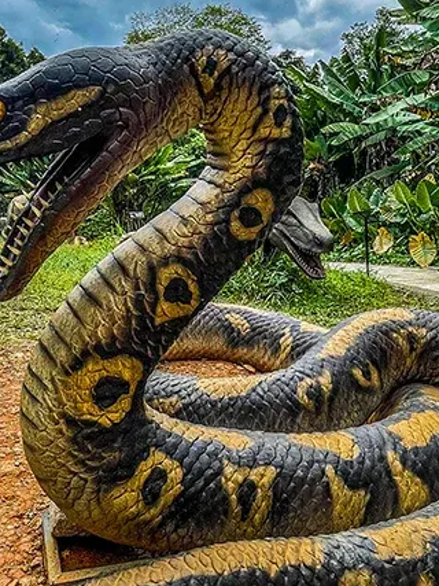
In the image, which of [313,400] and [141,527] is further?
[313,400]

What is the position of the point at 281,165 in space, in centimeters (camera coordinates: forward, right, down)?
(149, 15, -33)

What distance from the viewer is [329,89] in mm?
9290

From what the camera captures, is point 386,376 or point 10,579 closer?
point 10,579

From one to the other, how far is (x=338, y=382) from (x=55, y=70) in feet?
5.76

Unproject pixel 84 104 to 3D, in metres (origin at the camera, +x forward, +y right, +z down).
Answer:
(1.23, -0.30, -0.42)

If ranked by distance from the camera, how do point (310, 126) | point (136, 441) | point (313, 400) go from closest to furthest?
point (136, 441), point (313, 400), point (310, 126)

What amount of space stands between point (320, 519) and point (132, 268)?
957 mm

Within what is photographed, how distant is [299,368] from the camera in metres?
2.59

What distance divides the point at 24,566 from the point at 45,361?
79cm

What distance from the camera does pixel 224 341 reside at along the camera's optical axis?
3.86m

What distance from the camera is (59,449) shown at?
1421 mm

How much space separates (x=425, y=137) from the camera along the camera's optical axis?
829cm

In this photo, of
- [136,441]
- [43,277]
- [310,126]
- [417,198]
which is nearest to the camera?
[136,441]

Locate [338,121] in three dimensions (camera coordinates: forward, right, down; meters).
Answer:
(9.16, 1.77, -2.68)

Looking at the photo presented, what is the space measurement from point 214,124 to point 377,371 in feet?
4.95

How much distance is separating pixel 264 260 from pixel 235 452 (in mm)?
4898

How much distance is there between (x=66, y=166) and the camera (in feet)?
4.36

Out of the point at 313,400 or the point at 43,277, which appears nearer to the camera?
the point at 313,400

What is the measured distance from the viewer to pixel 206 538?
5.61ft

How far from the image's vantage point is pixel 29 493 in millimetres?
2166

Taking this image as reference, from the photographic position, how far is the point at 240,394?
244 cm

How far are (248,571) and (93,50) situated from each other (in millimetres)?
1309
